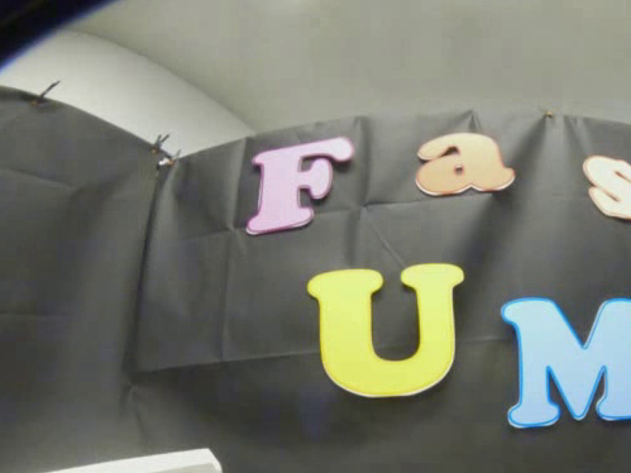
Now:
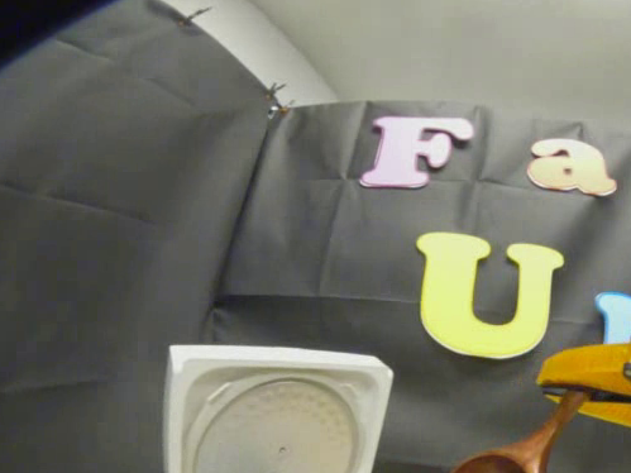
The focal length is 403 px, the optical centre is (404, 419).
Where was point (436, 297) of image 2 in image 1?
[335, 342]
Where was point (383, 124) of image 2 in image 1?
[262, 161]
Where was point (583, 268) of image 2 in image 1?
[490, 277]
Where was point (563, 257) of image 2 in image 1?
[462, 270]
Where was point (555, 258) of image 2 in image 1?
[454, 274]
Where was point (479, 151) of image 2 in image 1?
[363, 169]
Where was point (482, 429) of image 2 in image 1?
[414, 466]
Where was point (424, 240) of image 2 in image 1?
[314, 284]
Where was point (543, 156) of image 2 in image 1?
[431, 159]
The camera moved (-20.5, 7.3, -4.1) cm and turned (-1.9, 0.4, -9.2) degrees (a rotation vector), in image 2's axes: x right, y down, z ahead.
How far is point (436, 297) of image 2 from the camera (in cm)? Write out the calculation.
In image 1: (335, 342)
Lens distortion: too large to triangulate
Depth ≈ 91.0 cm
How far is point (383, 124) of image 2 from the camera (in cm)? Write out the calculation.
In image 1: (262, 161)
Lens distortion: too large to triangulate
Depth ≈ 87.4 cm
